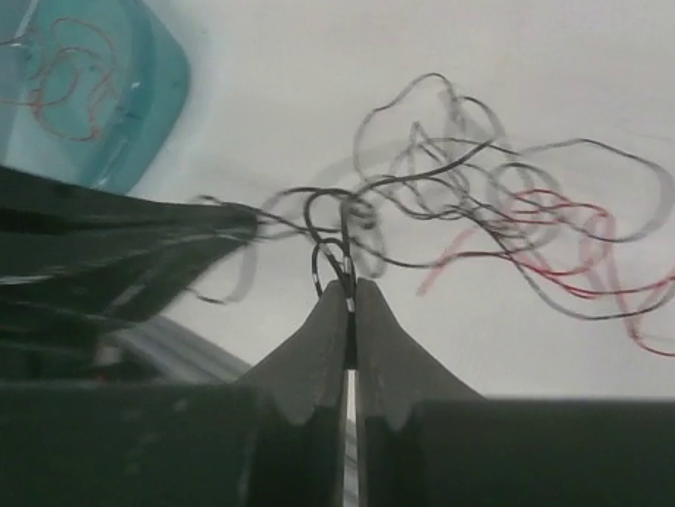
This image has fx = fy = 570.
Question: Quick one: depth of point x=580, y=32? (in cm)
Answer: Somewhere near 37.5 cm.

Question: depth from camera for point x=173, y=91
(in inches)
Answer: It's about 20.6 in away.

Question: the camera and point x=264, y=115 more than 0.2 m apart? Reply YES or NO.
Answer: YES

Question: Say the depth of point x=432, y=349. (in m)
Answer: I'd say 0.418 m.

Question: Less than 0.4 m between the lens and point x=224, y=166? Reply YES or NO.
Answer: NO

